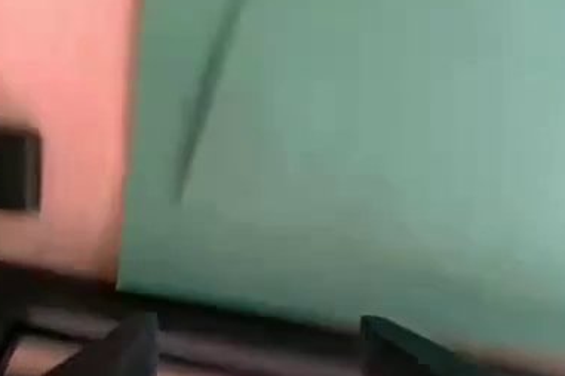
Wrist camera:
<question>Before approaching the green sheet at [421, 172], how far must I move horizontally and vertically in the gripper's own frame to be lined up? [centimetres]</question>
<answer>right 4.7, then up 3.0</answer>
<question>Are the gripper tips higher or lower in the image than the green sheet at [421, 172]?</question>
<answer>lower</answer>
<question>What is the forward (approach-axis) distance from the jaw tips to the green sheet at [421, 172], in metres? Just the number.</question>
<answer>0.039</answer>
